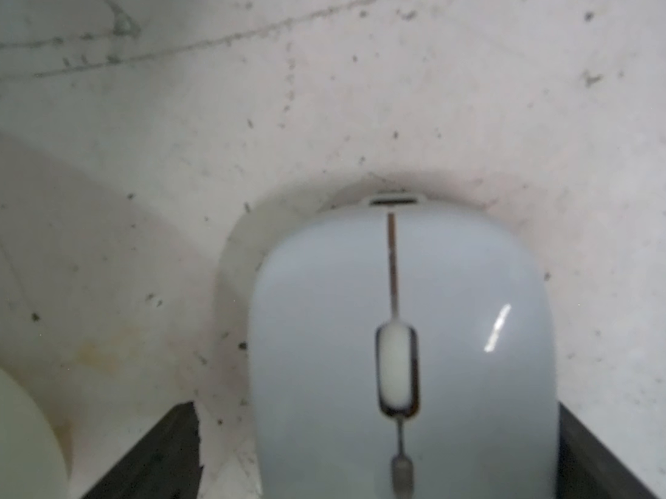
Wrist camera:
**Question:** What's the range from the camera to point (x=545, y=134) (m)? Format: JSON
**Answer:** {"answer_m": 0.073}

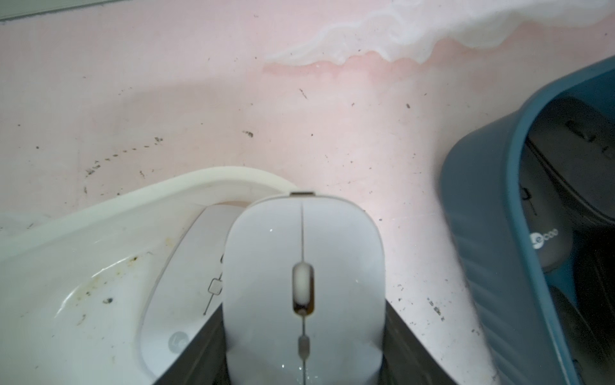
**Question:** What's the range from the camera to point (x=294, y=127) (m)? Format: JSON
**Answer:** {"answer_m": 0.156}

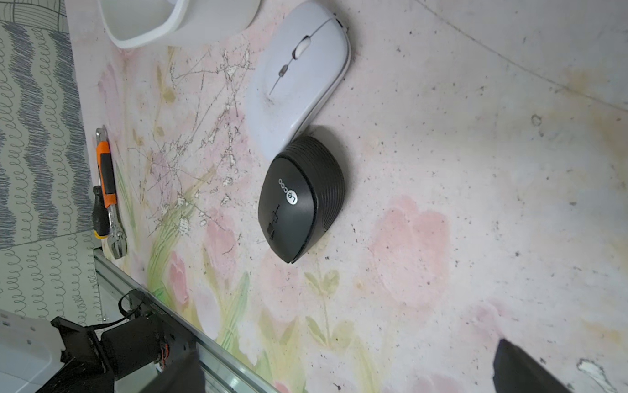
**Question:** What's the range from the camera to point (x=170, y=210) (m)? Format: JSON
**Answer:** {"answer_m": 0.415}

